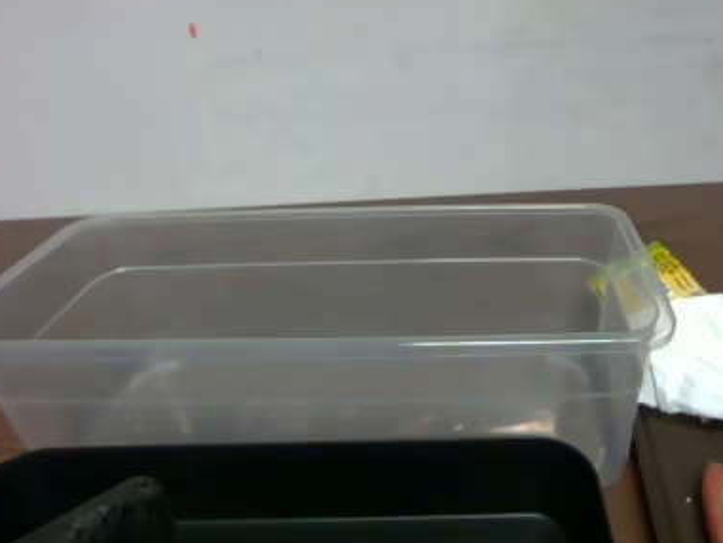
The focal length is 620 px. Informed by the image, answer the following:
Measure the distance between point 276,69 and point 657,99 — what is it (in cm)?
35.2

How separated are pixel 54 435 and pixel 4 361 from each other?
0.176 ft

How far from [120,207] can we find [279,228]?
0.349 metres

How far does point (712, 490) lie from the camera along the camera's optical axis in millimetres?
249

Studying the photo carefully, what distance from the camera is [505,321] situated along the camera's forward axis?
373mm

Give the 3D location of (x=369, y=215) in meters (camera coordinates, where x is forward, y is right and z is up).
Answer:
(0.360, 0.006, 0.032)

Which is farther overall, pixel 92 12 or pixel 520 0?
pixel 92 12

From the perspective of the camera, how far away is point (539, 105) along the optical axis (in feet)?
1.846

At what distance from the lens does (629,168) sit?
1.902ft

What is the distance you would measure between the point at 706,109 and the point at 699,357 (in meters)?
0.347

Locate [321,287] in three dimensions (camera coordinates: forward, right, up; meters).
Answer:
(0.389, -0.023, -0.010)

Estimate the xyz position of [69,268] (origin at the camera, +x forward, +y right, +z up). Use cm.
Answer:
(37.7, -16.1, 0.1)

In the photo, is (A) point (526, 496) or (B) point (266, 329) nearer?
(A) point (526, 496)

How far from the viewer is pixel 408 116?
0.583 m

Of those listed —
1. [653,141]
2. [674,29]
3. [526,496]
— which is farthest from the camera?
[653,141]

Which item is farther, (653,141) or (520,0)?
(653,141)

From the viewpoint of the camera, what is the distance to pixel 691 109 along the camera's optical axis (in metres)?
0.545

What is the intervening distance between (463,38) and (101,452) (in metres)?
0.433

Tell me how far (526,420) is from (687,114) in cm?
42.7

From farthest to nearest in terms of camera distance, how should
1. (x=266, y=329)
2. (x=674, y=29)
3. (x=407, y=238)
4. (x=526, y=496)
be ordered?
(x=674, y=29) > (x=266, y=329) > (x=407, y=238) > (x=526, y=496)

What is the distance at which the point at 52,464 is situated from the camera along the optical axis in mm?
298

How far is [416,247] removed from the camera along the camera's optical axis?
1.195 ft

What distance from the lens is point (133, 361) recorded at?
27.3 centimetres
